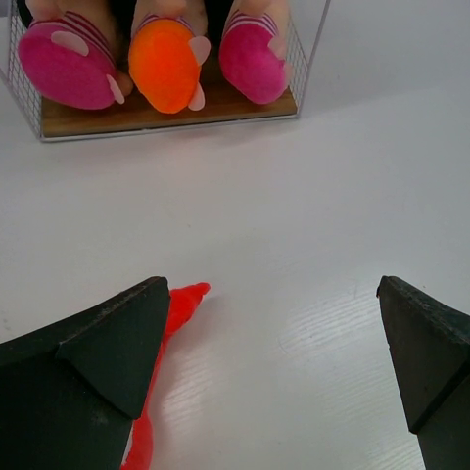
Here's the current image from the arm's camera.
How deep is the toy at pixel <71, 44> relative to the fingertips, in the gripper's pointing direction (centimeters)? 27.1 cm
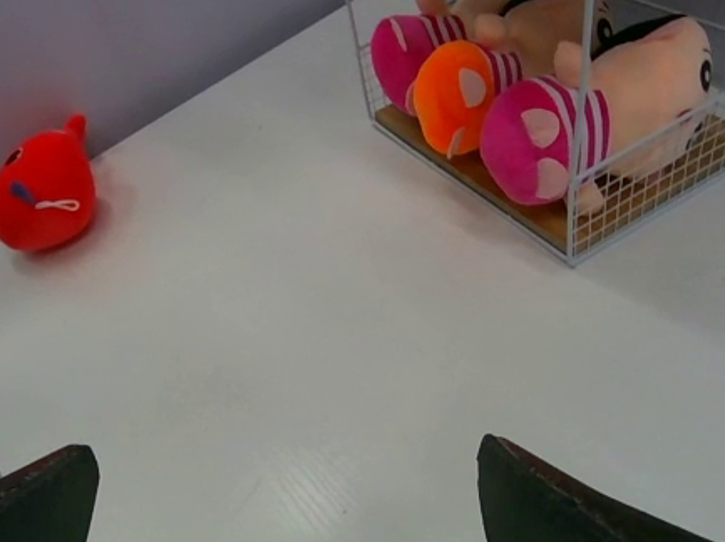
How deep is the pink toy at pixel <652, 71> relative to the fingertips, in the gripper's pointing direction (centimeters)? 36.3 cm
